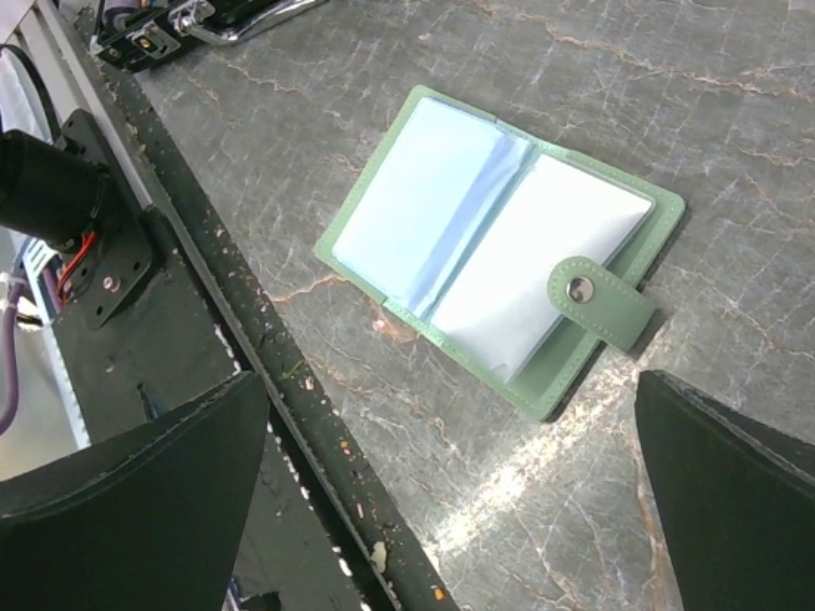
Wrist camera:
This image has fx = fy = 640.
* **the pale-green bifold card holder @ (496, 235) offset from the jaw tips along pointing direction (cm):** 12.0
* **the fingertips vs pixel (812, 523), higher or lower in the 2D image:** higher
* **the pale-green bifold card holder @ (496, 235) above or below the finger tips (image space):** above
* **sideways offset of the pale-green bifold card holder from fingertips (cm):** 1.9 right
